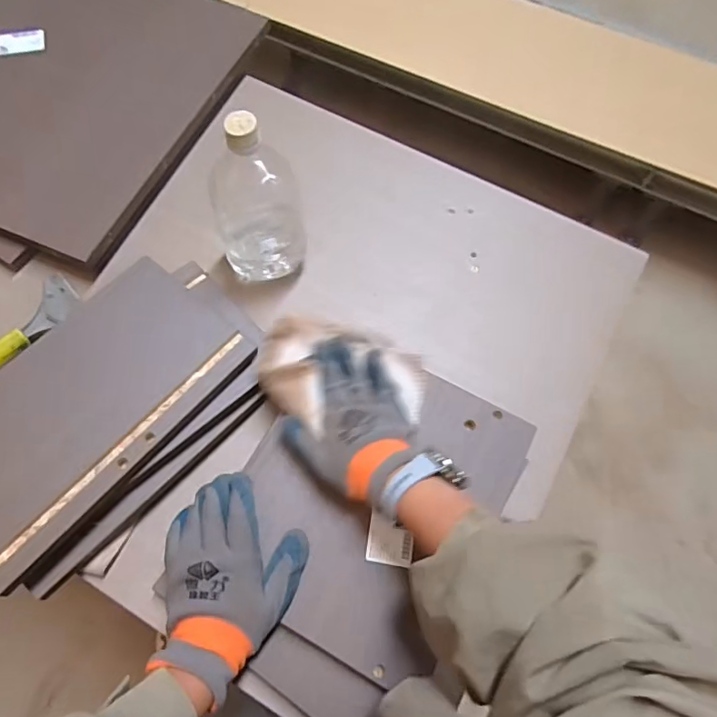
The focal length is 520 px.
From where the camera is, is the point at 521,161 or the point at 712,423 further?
the point at 521,161

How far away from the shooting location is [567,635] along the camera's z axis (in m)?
0.27

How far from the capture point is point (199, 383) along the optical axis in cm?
49.4

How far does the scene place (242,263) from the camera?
60.5cm

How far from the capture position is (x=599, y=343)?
0.61 meters

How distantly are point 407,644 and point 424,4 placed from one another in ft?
7.71

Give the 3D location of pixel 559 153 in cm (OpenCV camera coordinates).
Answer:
(64.1, -65.6, 178.2)

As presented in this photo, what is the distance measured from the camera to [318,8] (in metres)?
2.08

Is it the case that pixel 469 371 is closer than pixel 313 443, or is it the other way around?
pixel 313 443

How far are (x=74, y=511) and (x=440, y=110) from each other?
5.875 feet

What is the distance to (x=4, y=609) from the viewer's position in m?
1.25

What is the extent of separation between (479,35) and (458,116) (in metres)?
0.60

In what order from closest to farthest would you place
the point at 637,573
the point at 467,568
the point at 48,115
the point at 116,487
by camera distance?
the point at 467,568
the point at 116,487
the point at 48,115
the point at 637,573

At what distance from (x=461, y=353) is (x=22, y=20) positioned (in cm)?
76.9

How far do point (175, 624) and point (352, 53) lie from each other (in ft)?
6.20

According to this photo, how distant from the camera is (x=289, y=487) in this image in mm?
481

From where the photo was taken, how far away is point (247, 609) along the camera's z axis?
15.78 inches

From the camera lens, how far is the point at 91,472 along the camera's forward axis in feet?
1.45

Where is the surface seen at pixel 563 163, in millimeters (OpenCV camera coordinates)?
(661, -629, 1796)

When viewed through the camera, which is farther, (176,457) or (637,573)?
(637,573)

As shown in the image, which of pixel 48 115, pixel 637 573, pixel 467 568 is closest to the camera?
pixel 467 568

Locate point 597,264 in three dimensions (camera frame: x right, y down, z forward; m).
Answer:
(0.278, -0.108, 0.643)

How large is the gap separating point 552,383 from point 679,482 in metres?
1.21
